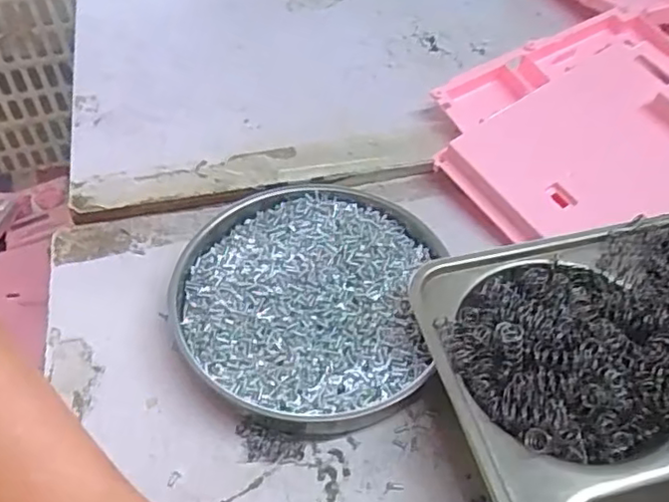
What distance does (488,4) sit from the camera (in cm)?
50.5

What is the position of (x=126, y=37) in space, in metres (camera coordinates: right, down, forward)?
(-0.157, -0.161, 0.487)

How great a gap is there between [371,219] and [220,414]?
0.416ft

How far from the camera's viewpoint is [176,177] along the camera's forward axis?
0.38 metres

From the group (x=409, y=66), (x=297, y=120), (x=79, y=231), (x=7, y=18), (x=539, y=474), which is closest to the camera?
(x=539, y=474)

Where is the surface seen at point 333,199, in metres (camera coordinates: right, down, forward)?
(-0.001, -0.028, 0.350)

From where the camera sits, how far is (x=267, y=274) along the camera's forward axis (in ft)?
1.04

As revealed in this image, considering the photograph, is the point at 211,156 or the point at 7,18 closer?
the point at 211,156

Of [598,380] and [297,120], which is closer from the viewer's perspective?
[598,380]

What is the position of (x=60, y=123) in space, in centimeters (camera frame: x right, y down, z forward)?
(-54.4, -25.4, 128.2)

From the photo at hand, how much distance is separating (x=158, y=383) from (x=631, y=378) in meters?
0.20

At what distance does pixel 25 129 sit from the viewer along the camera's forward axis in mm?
1275

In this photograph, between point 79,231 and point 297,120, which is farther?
point 297,120

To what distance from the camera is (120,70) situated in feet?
1.49

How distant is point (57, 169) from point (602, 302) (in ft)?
4.21

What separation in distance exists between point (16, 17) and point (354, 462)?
3.666 ft

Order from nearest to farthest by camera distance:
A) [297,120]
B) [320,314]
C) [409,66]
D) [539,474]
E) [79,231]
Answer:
[539,474] < [320,314] < [79,231] < [297,120] < [409,66]

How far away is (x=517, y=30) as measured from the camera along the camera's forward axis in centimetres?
49.2

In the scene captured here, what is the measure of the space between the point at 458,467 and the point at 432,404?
0.097 feet

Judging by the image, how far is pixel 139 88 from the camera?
441mm

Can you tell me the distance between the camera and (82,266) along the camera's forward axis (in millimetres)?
345

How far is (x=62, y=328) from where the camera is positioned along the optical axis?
0.32 metres
